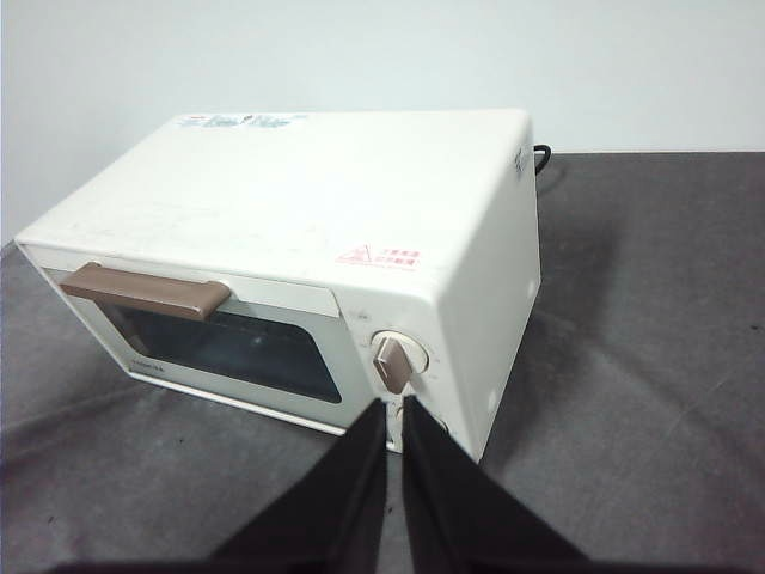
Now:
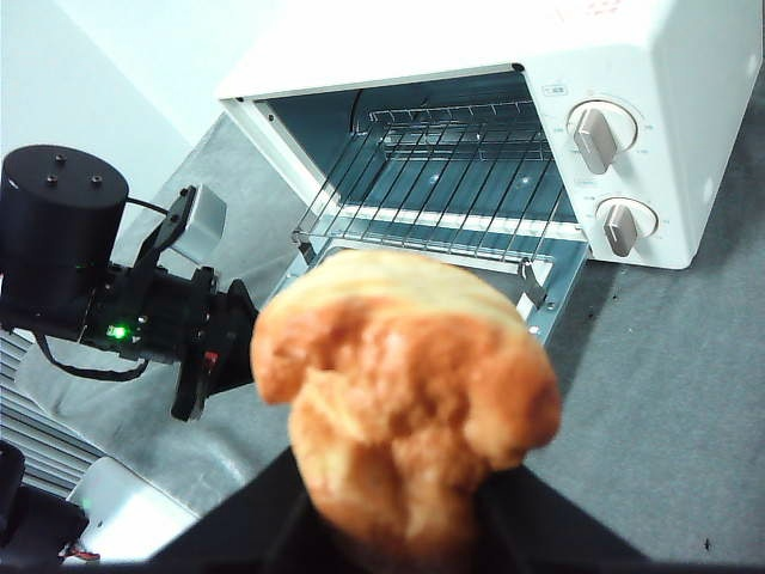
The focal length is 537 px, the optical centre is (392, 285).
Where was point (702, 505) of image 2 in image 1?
out of view
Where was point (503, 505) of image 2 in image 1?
on the gripper
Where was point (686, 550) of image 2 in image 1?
out of view
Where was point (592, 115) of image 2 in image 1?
[390, 344]
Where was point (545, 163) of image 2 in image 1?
hidden
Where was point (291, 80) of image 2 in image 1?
[103, 247]
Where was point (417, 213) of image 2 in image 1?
[231, 380]
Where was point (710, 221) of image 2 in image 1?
[496, 420]
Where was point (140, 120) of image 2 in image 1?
out of view
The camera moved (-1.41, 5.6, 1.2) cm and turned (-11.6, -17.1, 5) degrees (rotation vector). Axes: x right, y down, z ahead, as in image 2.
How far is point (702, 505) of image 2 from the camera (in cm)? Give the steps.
Same point in image 1: out of view, so can't triangulate
Depth by eye ≈ 29.9 cm
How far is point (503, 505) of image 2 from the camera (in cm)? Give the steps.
Same point in image 1: it moves with the camera, so can't triangulate
Depth by eye ≈ 7.7 cm
